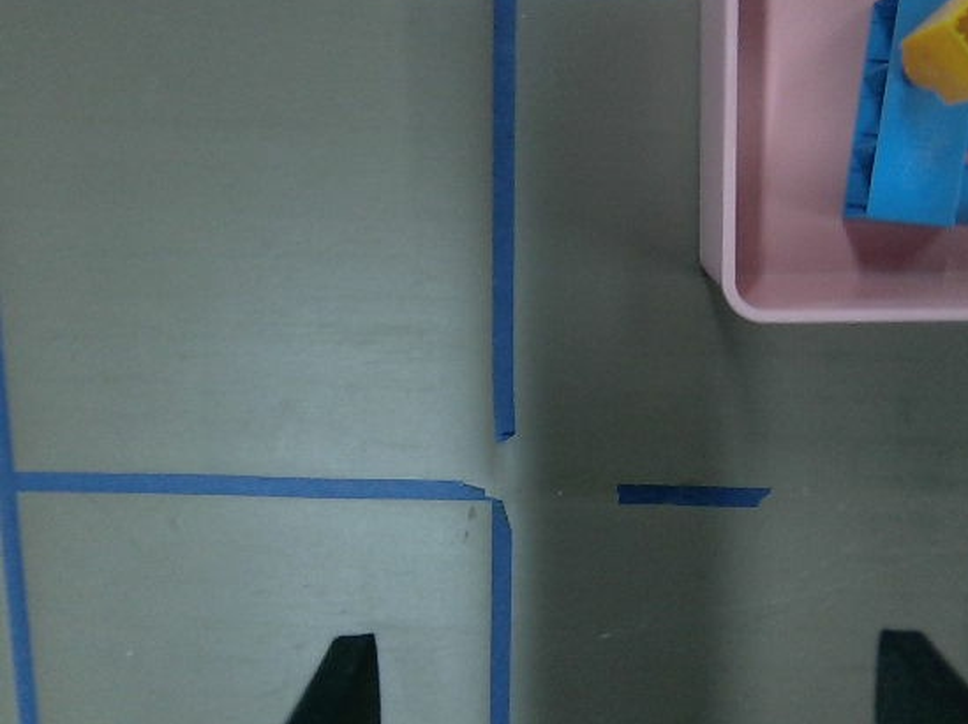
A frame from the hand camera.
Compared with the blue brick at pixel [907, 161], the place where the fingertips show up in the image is lower.
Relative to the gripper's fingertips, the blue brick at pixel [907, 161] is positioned 13 centimeters to the right, 11 centimeters up and 19 centimeters forward.
